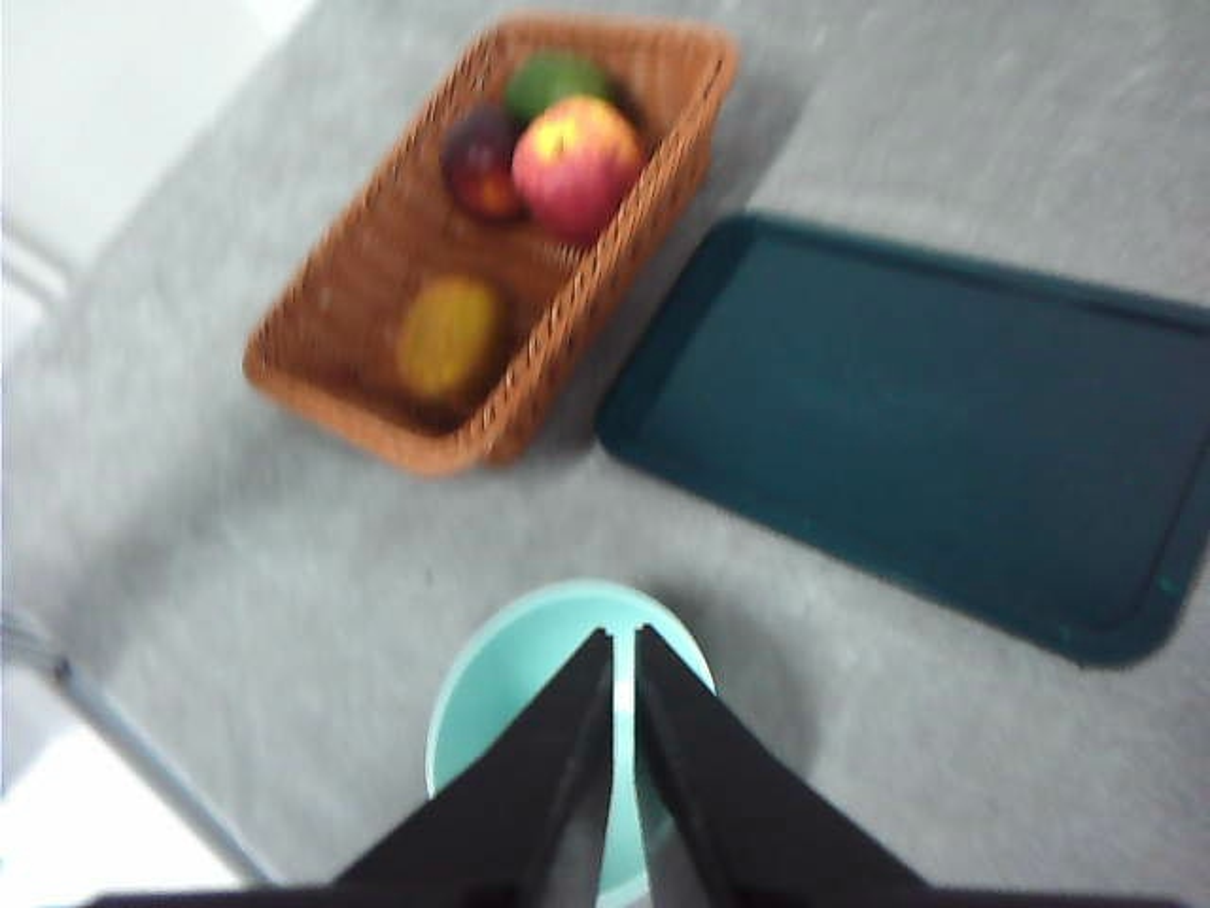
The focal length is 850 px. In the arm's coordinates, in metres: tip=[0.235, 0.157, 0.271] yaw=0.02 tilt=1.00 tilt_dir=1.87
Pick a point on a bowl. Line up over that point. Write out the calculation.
Bowl: pixel (496, 663)
Spot straight below the gripper: (879, 867)
Error right in the picture ≈ -0.137 m
Error up in the picture ≈ 0.077 m
Picture right, in the arm's axes = (cos(yaw), sin(yaw)) = (cos(0.02), sin(0.02)) = (1.000, 0.020)
Picture up, in the arm's axes = (-sin(yaw), cos(yaw)) = (-0.020, 1.000)
Move = error right · picture right + error up · picture up = -0.137 · (1.000, 0.020) + 0.077 · (-0.020, 1.000) = (-0.139, 0.074) m
Goal = tip + move = (0.235, 0.157) + (-0.139, 0.074) = (0.096, 0.231) m
Distance to move = √((-0.139)² + 0.074²) = 0.157 m
Lined up to begin with (within 0.02 m)? 0.157 ≥ 0.02, so no
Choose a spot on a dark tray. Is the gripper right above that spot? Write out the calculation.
Dark tray: pixel (906, 417)
Spot straight below the gripper: (879, 867)
Error right in the picture ≈ 0.043 m
Error up in the picture ≈ 0.182 m
Picture right, in the arm's axes = (cos(yaw), sin(yaw)) = (cos(0.02), sin(0.02)) = (1.000, 0.020)
Picture up, in the arm's axes = (-sin(yaw), cos(yaw)) = (-0.020, 1.000)
Move = error right · picture right + error up · picture up = 0.043 · (1.000, 0.020) + 0.182 · (-0.020, 1.000) = (0.039, 0.183) m
Goal = tip + move = (0.235, 0.157) + (0.039, 0.183) = (0.274, 0.340) m
Distance to move = √(0.039² + 0.183²) = 0.187 m
Lined up (within 0.02 m)? 0.187 ≥ 0.02, so no
